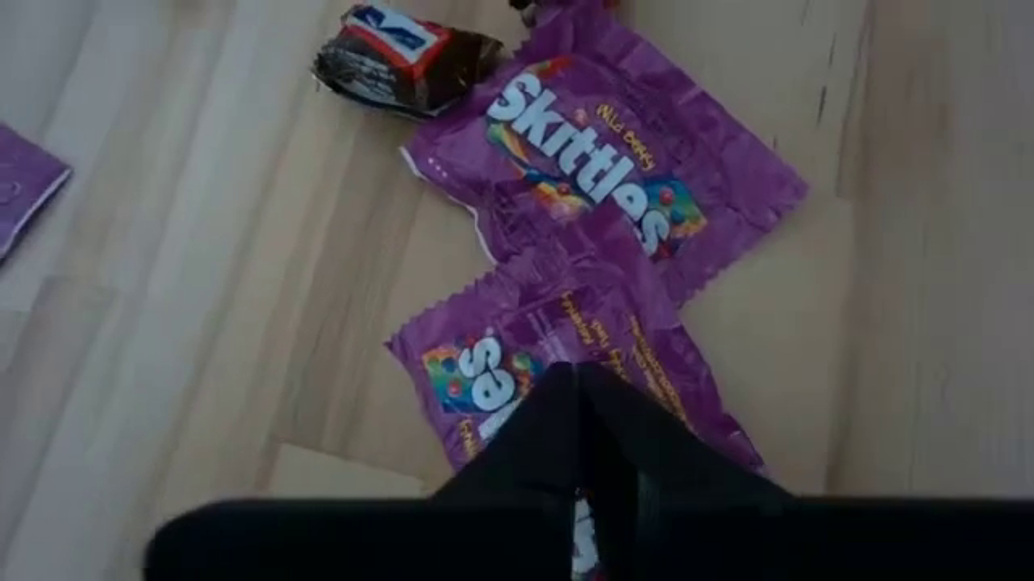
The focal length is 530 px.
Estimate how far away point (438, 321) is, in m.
0.134
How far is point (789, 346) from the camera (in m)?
0.126
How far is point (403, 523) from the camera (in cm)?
3.5
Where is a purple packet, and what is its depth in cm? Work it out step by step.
Position in the image: (590, 126)
Opposite edges: (499, 71), (708, 280)
Apparent span = √((708 - 499)² + (280 - 71)²) = 296 px
Real span ≈ 7.6 cm
Depth = focal length × real span / apparent span = 530 × 7.6 / 296 = 13.6 cm
